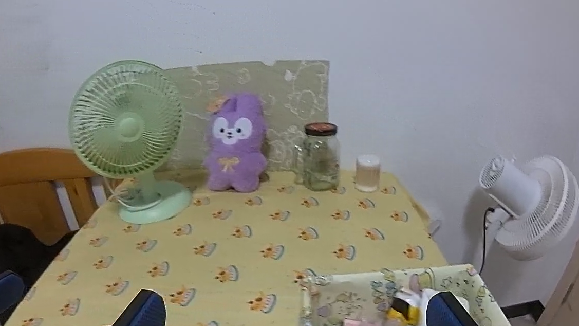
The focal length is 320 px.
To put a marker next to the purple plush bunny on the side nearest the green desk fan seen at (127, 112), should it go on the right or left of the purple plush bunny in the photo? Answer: Left.
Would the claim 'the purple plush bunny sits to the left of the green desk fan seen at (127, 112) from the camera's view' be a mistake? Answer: Yes.
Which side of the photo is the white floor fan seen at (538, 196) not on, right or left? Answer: Left.
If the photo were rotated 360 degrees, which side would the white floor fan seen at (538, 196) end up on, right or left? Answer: Right.
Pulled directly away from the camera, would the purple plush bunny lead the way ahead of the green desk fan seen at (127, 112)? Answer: Yes.
